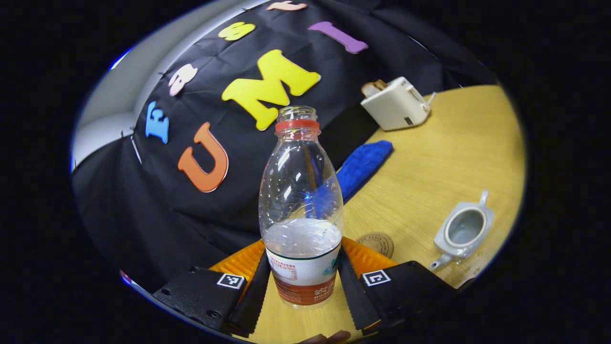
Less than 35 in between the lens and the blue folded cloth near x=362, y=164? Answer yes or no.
yes
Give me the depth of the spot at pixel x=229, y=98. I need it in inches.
I'd estimate 19 in.
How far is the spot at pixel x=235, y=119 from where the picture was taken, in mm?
The spot at pixel x=235, y=119 sits about 509 mm away.
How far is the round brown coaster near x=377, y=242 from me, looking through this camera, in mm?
Looks like 196 mm.
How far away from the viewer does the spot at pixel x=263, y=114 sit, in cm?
Roughly 50 cm.
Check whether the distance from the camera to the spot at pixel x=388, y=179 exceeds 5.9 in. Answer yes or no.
yes
